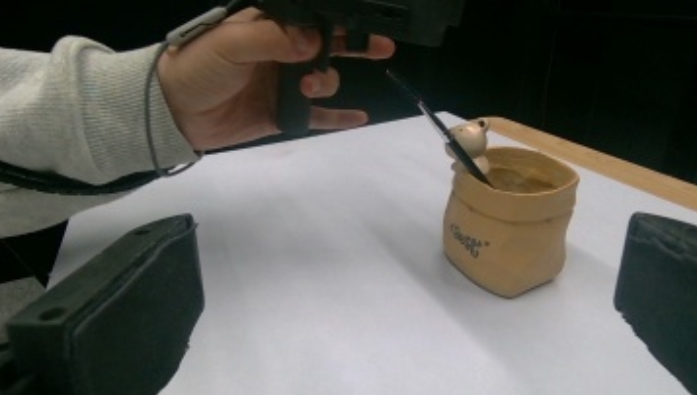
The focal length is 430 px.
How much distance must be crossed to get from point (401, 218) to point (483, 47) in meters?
1.125

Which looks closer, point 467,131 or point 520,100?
point 467,131

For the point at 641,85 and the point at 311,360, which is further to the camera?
the point at 641,85

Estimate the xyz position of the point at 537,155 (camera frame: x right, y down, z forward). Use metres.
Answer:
(0.131, -0.029, 0.288)

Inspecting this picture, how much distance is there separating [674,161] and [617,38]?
456mm

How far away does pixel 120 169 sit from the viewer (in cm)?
28.8

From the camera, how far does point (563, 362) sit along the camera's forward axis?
0.734ft

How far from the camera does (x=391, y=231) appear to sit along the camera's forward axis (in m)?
0.356

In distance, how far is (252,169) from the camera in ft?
1.633

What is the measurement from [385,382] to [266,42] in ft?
0.633

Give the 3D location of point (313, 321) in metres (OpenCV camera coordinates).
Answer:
(-0.021, 0.077, 0.265)

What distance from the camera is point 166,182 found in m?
0.471

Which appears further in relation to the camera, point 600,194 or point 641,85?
point 641,85

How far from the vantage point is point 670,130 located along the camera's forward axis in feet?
4.368

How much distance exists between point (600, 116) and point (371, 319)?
1.507m

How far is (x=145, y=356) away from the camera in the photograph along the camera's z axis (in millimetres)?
71

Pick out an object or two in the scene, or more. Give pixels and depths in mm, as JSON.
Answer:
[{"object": "thin black brush", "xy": [465, 157], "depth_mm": 263}]

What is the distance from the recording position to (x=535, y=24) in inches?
52.95
